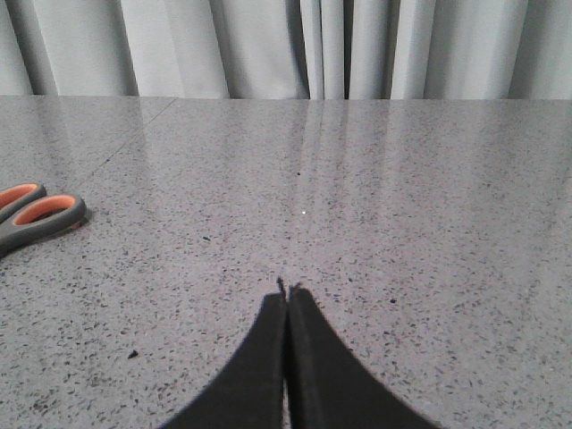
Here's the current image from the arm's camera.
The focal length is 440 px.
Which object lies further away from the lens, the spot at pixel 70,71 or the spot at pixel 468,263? The spot at pixel 70,71
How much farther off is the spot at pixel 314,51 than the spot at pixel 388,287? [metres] 0.336 m
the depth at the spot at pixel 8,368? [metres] 0.198 m
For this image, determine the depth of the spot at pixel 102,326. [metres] 0.220 m
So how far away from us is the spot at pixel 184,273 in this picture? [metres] 0.257 m
